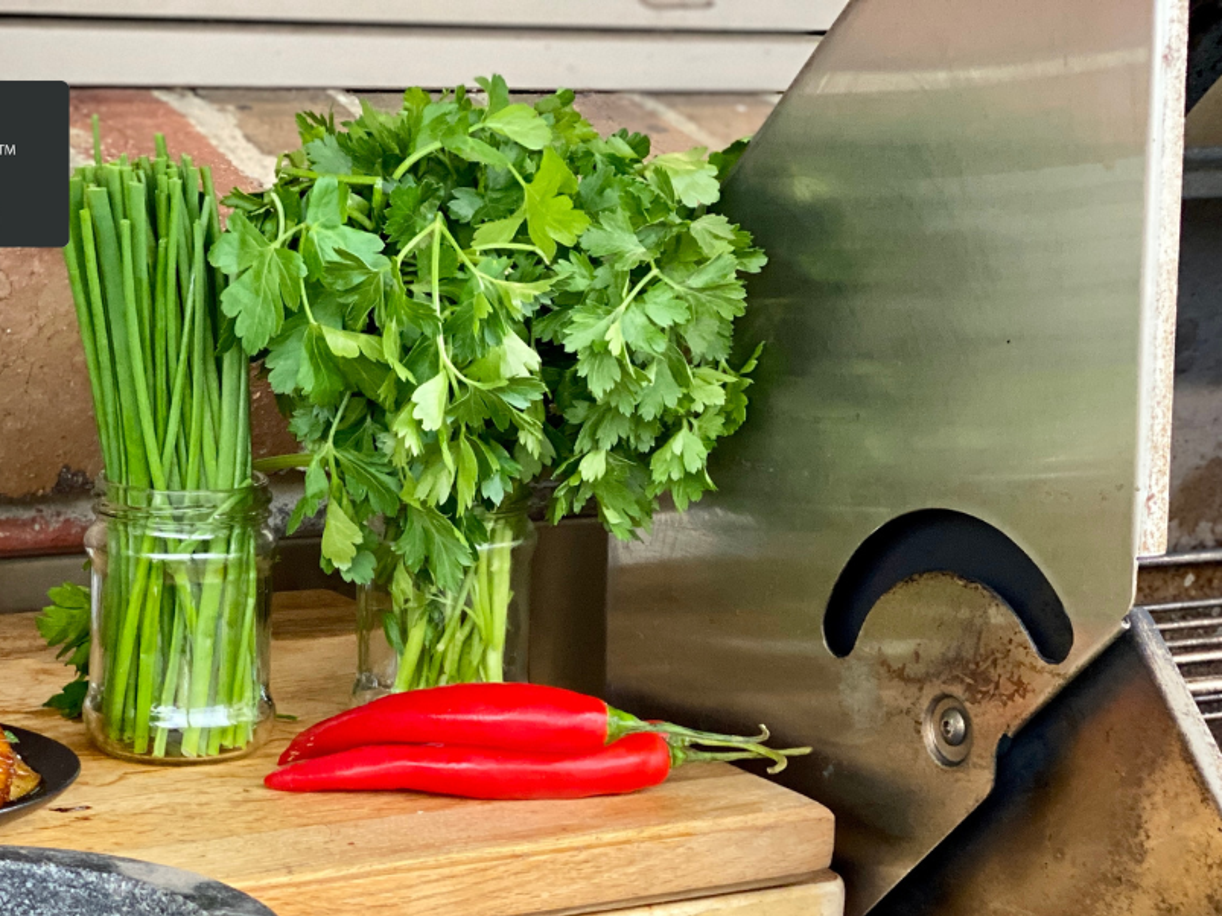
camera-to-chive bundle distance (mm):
1200
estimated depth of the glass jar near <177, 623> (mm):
1215
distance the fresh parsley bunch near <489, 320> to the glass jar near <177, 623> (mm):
169
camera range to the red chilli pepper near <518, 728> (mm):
1192
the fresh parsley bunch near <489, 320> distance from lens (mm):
1150
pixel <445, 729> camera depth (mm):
1196
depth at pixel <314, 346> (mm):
1156
